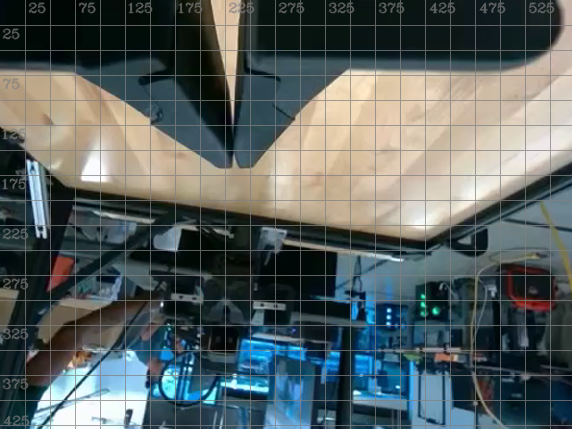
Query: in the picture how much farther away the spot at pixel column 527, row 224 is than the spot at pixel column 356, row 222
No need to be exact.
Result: 2177 mm
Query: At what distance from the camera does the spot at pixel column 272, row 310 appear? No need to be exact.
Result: 605 mm
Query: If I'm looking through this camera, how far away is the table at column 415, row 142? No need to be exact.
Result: 444 mm
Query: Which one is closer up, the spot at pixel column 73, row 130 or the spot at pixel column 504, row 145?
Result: the spot at pixel column 504, row 145
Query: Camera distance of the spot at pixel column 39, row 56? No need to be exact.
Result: 34 mm
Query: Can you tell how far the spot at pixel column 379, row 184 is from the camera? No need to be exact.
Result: 555 mm
